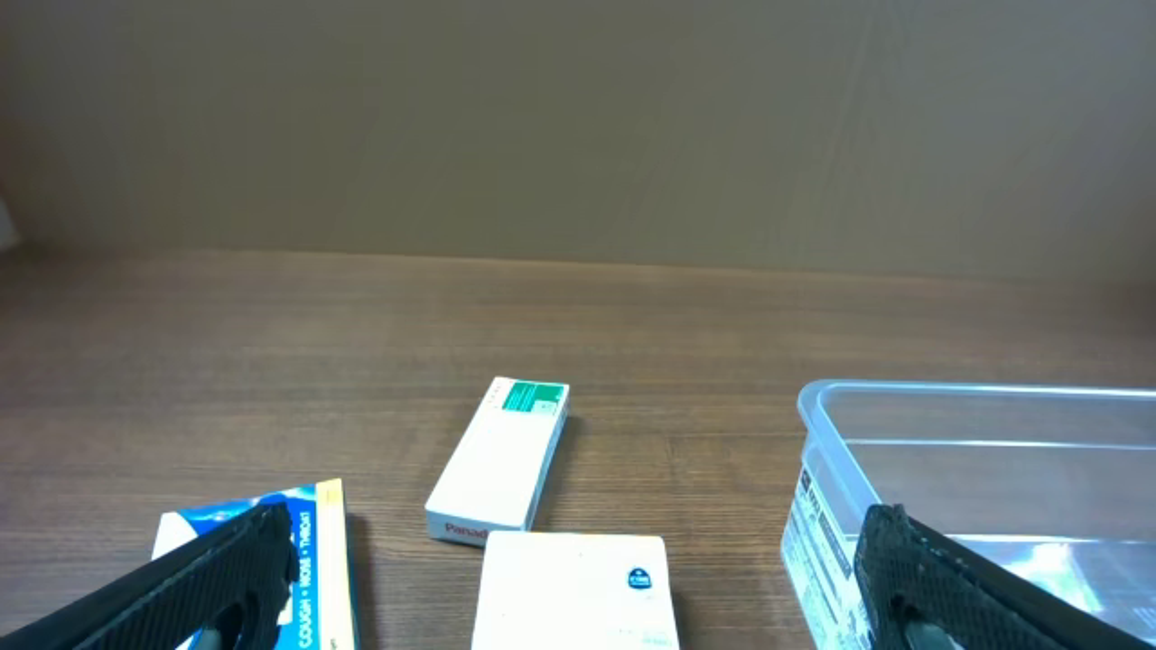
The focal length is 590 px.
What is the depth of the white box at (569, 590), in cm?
24.2
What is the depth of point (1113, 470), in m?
0.303
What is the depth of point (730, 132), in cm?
55.9
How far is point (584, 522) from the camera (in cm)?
31.8
